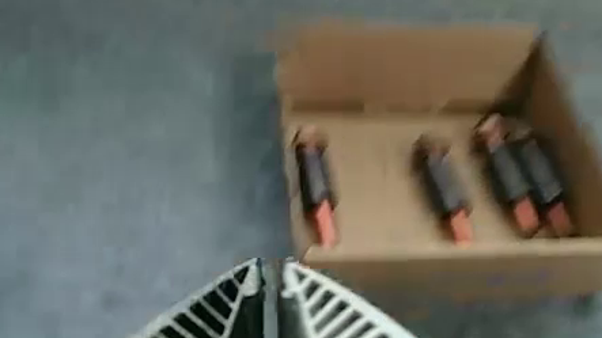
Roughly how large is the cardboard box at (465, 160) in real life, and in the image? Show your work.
Real size: about 15.6 cm
Opposite edges: (284, 160), (599, 160)
Apparent size = 599 - 284 = 315 px
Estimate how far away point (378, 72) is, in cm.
35.3
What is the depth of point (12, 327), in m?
0.28
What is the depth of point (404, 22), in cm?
43.8
